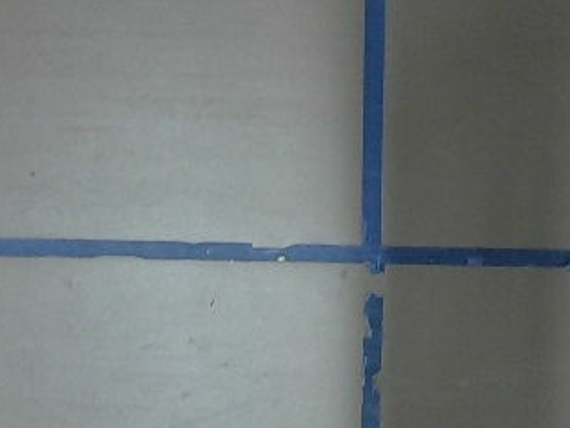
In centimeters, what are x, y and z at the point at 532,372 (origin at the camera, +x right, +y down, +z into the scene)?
(13.2, 8.5, 44.1)

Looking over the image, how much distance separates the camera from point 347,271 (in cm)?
43.5

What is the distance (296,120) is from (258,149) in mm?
24

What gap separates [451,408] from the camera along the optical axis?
450mm

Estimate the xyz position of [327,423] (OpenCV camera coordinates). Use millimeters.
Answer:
(23, 114, 458)

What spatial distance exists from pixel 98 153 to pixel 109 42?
55 millimetres

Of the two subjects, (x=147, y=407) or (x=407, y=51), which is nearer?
(x=407, y=51)

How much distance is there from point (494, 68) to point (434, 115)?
0.037 m

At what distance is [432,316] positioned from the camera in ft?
1.436

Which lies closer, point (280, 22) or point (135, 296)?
point (280, 22)

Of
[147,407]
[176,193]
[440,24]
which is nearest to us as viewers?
[440,24]

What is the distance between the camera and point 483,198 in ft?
1.377

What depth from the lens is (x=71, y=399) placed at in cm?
46.6

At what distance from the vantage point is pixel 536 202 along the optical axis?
0.418 m

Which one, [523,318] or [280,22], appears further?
[523,318]

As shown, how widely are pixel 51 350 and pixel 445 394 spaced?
21.2cm

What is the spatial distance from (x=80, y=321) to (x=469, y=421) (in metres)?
0.215

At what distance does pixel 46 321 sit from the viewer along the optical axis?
1.494 feet

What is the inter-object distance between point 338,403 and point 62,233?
0.561 feet

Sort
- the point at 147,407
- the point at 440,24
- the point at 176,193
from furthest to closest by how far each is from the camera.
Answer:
the point at 147,407 > the point at 176,193 > the point at 440,24

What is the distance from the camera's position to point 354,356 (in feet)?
1.465

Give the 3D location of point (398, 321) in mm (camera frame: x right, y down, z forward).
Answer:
(60, 57, 440)

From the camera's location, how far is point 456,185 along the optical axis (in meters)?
0.419
